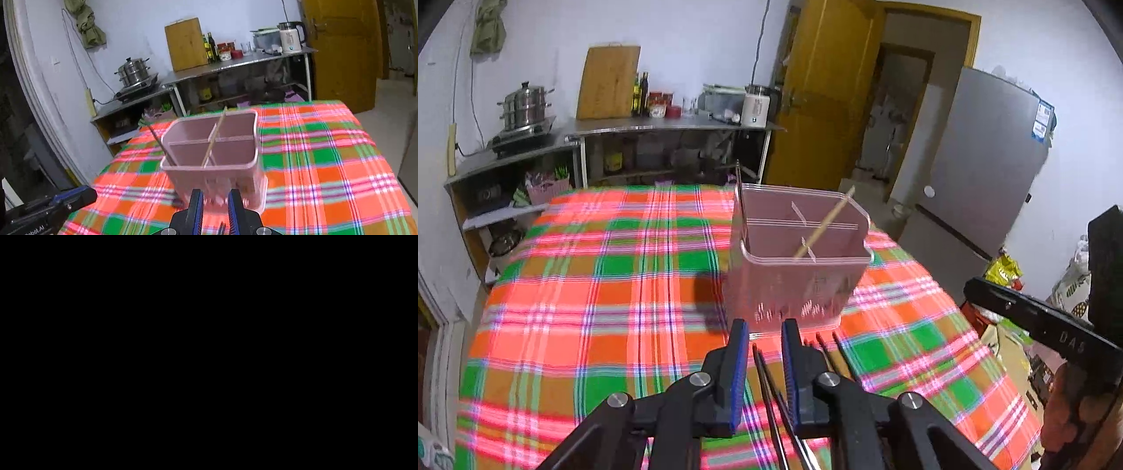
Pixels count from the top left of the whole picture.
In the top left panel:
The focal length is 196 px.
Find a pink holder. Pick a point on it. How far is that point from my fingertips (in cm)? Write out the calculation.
Where the fingertips would meet: at (215, 200), depth ~ 12.9 cm
Pink holder: at (215, 168), depth ~ 25.6 cm
Ahead = object depth - fingertip depth = 25.6 - 12.9 = 12.7 cm
Right of the fingertips ~ 0.1 cm
Down from the fingertips ~ -0.7 cm
Distance = sqrt(ahead**2 + right**2 + down**2) = sqrt(12.7**2 + 0.1**2 + (-0.7)**2) = 12.7 cm
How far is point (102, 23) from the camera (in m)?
1.332
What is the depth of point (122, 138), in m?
1.500
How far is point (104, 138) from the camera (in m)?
1.472
